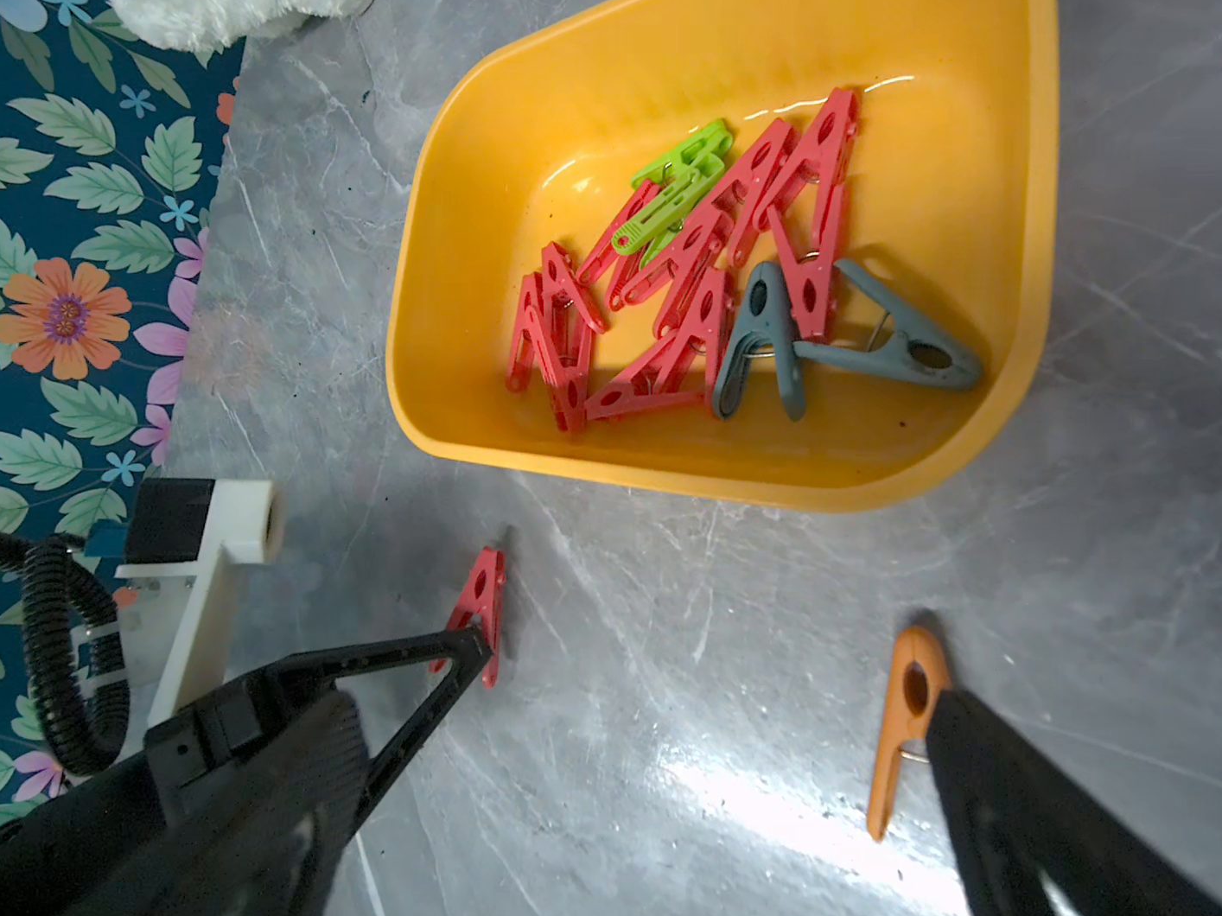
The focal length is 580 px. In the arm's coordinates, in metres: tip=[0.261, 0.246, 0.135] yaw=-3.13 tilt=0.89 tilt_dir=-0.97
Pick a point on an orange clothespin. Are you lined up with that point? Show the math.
Orange clothespin: at (920, 677)
Where the gripper would land if lowered vertically: (844, 632)
Error right in the picture ≈ 0.024 m
Error up in the picture ≈ -0.009 m
Picture right, in the arm's axes = (cos(yaw), sin(yaw)) = (cos(-3.13), sin(-3.13)) = (-1.000, -0.012)
Picture up, in the arm's axes = (-sin(yaw), cos(yaw)) = (0.012, -1.000)
Move = error right × picture right + error up × picture up = 0.024 × (-1.000, -0.012) + (-0.009) × (0.012, -1.000) = (-0.024, 0.009) m
Target = tip + move = (0.261, 0.246) + (-0.024, 0.009) = (0.237, 0.255) m
Distance to move = √((-0.024)² + 0.009²) = 0.026 m
Lined up (within 0.02 m)? 0.026 ≥ 0.02, so no
